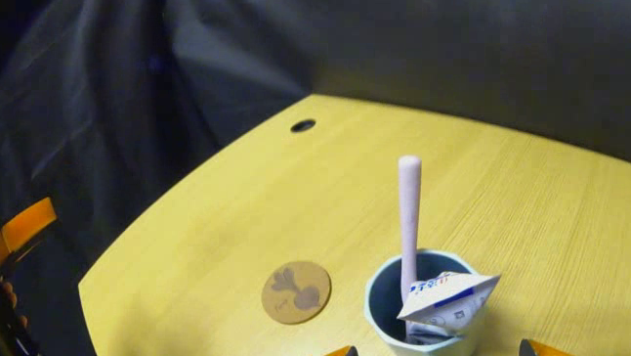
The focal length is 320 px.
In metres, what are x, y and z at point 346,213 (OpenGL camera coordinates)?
(0.040, -0.053, -0.411)

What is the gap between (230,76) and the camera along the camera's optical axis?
0.76 meters

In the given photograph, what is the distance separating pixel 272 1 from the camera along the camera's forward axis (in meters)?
0.55

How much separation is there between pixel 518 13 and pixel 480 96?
0.17 m

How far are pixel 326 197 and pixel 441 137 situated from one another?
0.752 ft

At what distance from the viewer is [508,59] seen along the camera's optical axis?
0.35 metres

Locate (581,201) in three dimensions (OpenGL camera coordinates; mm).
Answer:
(325, -26, -286)

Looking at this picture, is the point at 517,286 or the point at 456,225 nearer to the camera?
the point at 517,286

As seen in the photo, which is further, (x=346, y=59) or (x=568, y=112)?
(x=346, y=59)

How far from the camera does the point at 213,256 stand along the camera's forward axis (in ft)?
1.41

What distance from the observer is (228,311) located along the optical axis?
340 millimetres

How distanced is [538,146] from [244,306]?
499mm

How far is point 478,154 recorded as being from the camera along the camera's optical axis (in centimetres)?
43.4

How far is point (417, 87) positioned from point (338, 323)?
43.4 centimetres

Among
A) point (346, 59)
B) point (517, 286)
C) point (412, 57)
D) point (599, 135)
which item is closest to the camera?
point (517, 286)

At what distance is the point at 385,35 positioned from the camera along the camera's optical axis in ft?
1.54

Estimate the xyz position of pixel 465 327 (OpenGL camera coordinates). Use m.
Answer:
(0.064, -0.078, -0.116)

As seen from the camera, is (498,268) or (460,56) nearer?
(498,268)

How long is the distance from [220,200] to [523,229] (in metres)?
0.48

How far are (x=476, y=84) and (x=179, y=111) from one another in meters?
0.80

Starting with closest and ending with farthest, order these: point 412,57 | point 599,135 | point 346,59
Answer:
1. point 599,135
2. point 412,57
3. point 346,59

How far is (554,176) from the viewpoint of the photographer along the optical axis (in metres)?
0.34

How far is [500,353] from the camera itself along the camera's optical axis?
0.19 m
